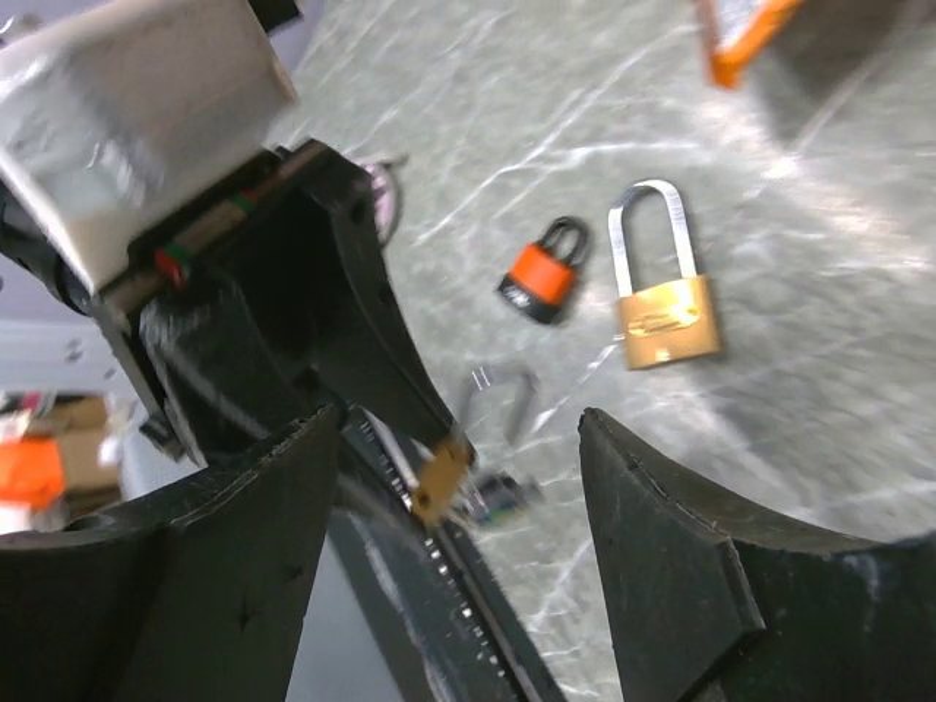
Operator: Suppose the image is mirrored so that its left and right trade places. Is the brass padlock near [667, 318] then on the right or left side?
Options: left | right
Robot: left
Operator: Suppose the brass padlock near [667, 318] gets bumped rightward in the photo. Does that move it toward the centre?
Options: no | yes
Robot: no
